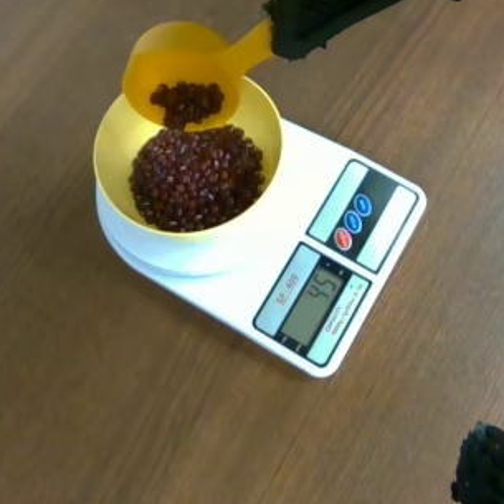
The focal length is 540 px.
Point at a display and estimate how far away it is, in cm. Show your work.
Location: (301, 326)
Edges: (294, 338), (330, 273)
Span in pixels = √((330 − 294)² + (338 − 273)²) = 74 px
Actual span ≈ 5.0 cm
Depth = focal length × actual span / span in pixels = 540 × 5.0 / 74 = 36.5 cm
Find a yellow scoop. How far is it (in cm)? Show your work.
Location: (182, 53)
Edges: (124, 77), (243, 74)
Span in pixels = √((243 − 124)² + (77 − 74)²) = 119 px
Actual span ≈ 6.5 cm
Depth = focal length × actual span / span in pixels = 540 × 6.5 / 119 = 29.5 cm
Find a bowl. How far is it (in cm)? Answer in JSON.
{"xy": [124, 133], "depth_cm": 35.8}
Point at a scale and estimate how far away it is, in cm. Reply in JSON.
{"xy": [286, 283], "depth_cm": 36.1}
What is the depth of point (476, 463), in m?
0.096
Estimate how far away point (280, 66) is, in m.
0.443
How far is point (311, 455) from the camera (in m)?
0.345
